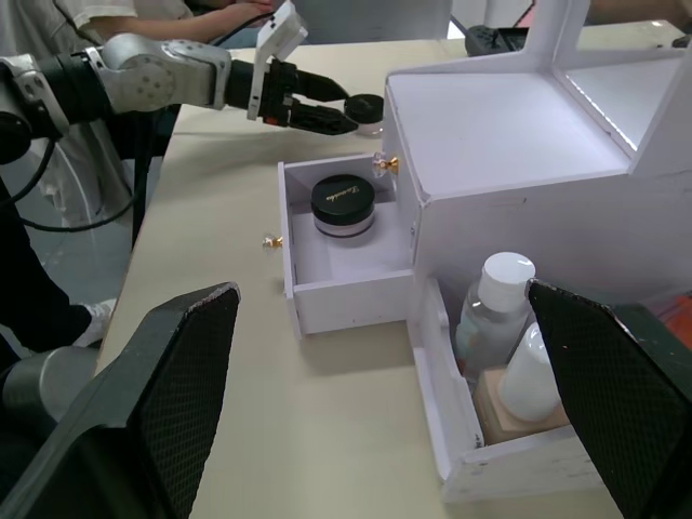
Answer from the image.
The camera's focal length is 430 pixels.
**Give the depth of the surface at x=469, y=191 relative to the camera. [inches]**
8.7 inches

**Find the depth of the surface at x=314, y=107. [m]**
0.449 metres

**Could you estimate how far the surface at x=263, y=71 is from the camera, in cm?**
41.8 centimetres

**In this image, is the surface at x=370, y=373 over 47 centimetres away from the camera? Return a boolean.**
false

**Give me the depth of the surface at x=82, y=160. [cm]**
105.6 centimetres

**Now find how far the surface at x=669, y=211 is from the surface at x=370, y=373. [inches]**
8.0 inches

